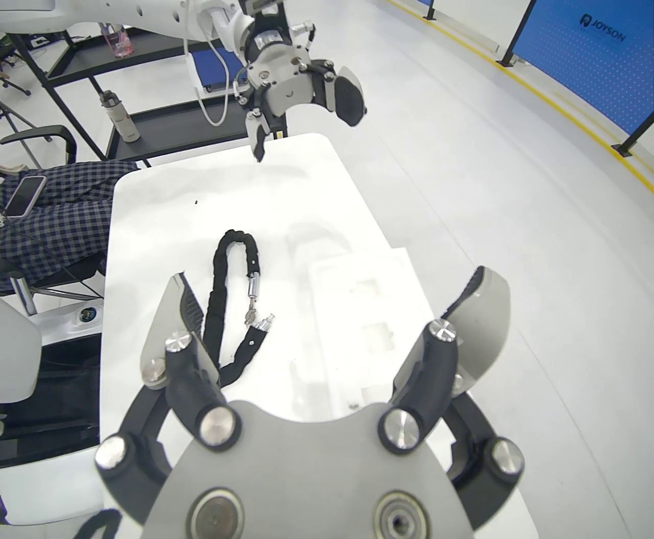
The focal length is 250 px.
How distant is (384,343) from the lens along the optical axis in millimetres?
412

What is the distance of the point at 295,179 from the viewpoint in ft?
2.100

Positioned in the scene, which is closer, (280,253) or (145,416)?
(145,416)

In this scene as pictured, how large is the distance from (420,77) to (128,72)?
3.017 m

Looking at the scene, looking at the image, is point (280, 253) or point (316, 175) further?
point (316, 175)

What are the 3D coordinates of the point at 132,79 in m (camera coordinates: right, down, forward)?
(-1.895, -1.834, 2.331)

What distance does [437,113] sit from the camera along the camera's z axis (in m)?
1.865

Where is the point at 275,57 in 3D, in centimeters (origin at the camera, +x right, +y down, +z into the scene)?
(-5.0, -23.6, 27.5)

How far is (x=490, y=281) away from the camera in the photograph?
0.087 meters

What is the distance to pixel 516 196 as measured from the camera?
56.53 inches

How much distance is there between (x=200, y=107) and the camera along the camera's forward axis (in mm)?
1174

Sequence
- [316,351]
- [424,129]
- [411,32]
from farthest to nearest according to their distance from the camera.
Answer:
[411,32]
[424,129]
[316,351]

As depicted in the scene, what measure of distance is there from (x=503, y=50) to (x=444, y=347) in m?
3.814

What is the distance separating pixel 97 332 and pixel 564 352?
1762 millimetres

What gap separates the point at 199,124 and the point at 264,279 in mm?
995

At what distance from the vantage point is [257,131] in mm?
291

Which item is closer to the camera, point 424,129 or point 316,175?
point 316,175

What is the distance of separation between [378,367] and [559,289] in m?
1.332

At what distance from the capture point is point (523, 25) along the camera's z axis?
2.077 m

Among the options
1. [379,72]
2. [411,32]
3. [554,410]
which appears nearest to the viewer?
[554,410]

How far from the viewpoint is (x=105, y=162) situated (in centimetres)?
76.2

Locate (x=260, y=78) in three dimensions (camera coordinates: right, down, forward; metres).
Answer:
(-0.066, -0.208, 0.273)

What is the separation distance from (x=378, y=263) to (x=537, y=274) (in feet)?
4.009
